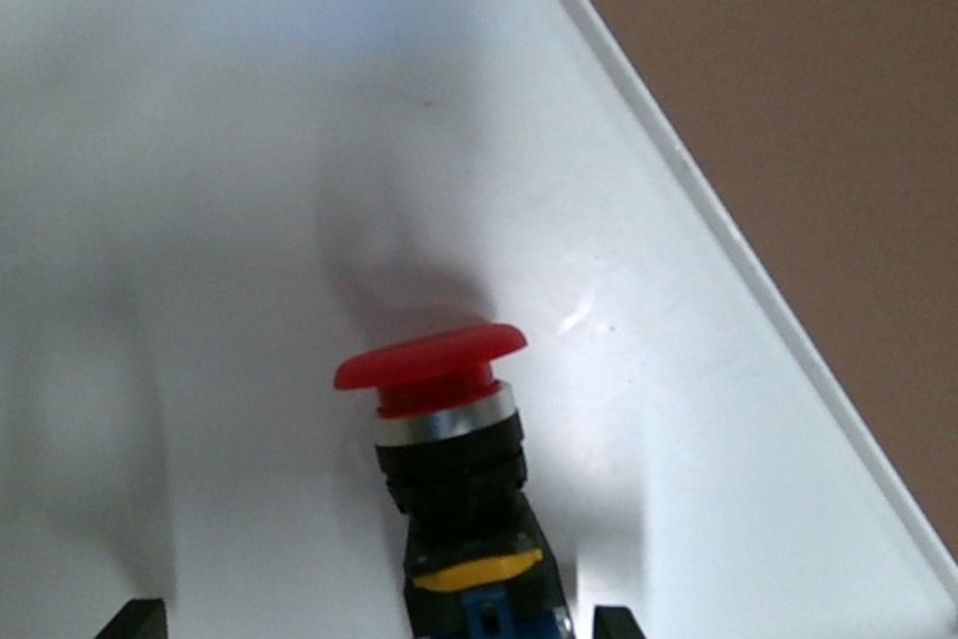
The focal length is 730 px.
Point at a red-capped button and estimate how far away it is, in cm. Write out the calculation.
Location: (440, 372)
Endpoints: (424, 338), (440, 410)
Span in the image = sqrt((440 - 424)**2 + (410 - 338)**2) = 74 px
True span ~ 1.5 cm
Depth = focal length * true span / span in the image = 730 * 1.5 / 74 = 14.8 cm
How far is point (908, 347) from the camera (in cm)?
17.2
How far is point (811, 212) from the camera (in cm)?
16.9
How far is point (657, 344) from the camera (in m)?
0.17
